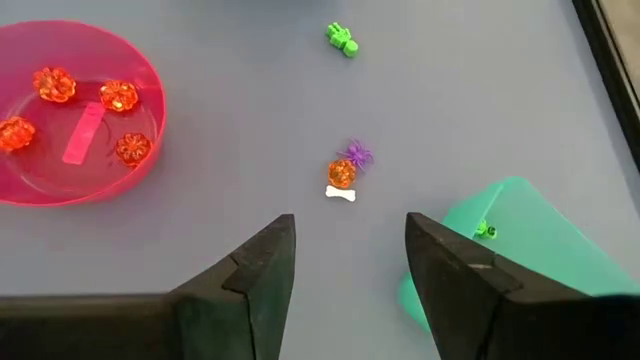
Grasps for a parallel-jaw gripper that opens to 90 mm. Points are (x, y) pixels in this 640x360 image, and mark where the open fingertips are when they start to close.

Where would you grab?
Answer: [[341, 20], [345, 69]]

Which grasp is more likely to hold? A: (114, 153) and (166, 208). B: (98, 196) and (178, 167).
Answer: A

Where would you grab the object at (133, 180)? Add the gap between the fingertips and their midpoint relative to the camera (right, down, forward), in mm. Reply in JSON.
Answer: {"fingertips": [[123, 166], [157, 196]], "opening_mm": 30, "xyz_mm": [-120, 2, 217]}

